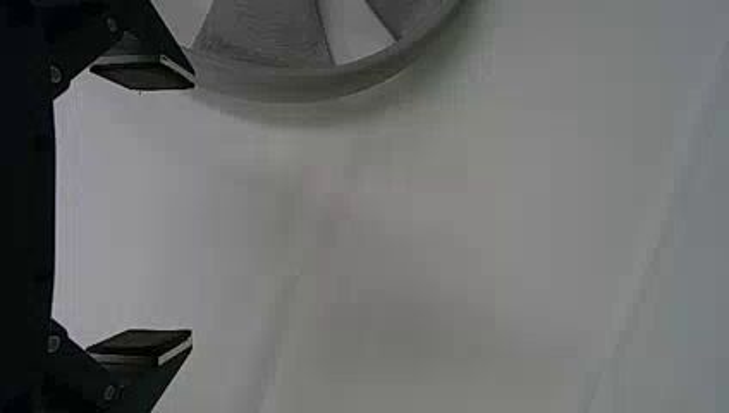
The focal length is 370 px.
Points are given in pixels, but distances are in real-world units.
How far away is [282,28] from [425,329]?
24.3 cm

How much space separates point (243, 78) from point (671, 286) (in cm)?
39.9

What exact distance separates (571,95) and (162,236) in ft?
1.098

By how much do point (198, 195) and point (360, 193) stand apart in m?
0.114

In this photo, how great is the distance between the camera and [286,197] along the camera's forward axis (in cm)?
26.7

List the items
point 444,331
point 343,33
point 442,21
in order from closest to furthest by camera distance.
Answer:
point 442,21
point 343,33
point 444,331

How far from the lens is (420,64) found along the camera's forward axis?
0.281 m

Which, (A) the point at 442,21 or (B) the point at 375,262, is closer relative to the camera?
(A) the point at 442,21

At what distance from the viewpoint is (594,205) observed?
315 mm

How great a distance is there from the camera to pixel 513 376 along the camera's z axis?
30.9 centimetres

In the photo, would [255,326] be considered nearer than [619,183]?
Yes

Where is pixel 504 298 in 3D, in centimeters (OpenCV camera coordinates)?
(11.3, 7.2, 30.3)

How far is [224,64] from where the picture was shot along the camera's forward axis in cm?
21.8

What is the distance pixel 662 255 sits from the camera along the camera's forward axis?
0.332 metres

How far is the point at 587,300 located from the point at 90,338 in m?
0.385

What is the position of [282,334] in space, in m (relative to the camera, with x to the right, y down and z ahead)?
(-0.061, 0.091, 0.271)

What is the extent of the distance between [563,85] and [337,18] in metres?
0.190

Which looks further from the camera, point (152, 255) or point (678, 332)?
point (678, 332)

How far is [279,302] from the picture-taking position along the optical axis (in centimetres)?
26.9

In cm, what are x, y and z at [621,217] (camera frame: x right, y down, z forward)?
(22.3, 0.7, 32.1)

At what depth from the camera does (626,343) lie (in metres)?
0.329

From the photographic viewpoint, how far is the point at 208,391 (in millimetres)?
264

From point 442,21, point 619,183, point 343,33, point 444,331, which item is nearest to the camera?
point 442,21
